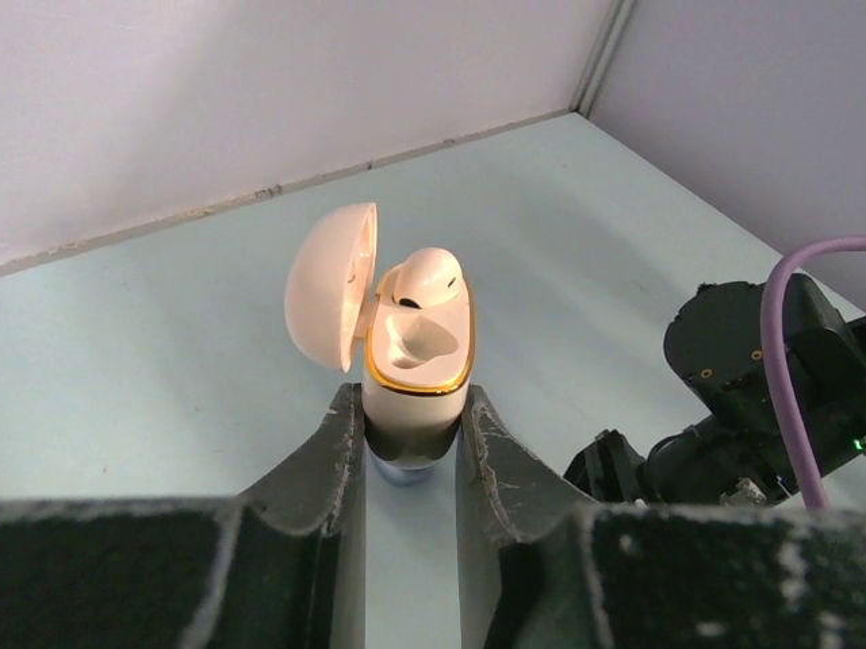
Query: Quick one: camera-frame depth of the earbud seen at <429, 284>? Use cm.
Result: 13
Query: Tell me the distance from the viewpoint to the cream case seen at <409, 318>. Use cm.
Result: 13
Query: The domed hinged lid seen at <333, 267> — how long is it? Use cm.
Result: 3
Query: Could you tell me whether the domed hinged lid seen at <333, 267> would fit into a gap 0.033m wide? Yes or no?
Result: Yes
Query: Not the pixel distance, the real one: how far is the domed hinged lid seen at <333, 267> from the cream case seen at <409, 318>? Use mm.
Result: 20
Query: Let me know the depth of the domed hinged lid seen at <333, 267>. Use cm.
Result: 12
